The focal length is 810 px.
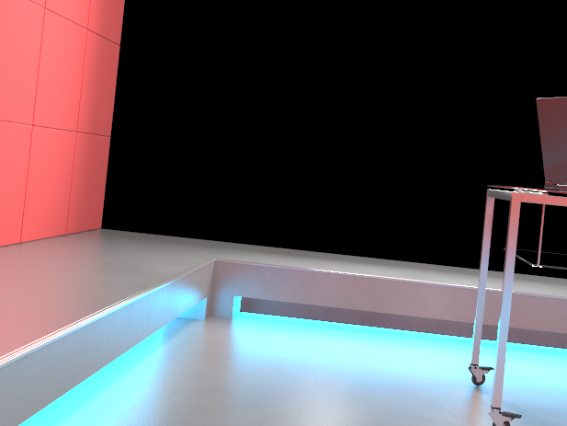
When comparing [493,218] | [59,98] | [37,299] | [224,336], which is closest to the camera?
[37,299]

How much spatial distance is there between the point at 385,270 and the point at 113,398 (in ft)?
5.81

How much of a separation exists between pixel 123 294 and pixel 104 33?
2.09m

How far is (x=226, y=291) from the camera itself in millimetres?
3609

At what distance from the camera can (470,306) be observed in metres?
3.48

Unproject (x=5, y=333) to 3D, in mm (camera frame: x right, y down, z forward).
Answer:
(-619, 266, 1866)

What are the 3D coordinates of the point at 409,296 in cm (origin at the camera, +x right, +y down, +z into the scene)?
(54, 36, 351)

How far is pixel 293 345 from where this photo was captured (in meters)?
3.19

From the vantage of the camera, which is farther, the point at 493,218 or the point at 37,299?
the point at 493,218

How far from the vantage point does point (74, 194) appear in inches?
160

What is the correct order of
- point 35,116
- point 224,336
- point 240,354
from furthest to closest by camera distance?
point 35,116 > point 224,336 > point 240,354

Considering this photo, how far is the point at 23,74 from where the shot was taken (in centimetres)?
333

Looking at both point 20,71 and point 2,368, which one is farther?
point 20,71

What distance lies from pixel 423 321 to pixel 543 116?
1458 mm

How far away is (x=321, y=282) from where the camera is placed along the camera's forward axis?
3556 mm

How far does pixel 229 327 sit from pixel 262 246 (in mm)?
1014

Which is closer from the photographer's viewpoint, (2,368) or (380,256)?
(2,368)

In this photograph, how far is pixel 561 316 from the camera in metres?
3.44

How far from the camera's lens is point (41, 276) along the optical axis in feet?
8.86

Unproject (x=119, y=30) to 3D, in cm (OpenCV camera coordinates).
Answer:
(-89, -98, 439)

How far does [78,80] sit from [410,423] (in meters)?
2.42

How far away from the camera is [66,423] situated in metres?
2.07

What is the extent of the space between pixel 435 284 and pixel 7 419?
218 cm
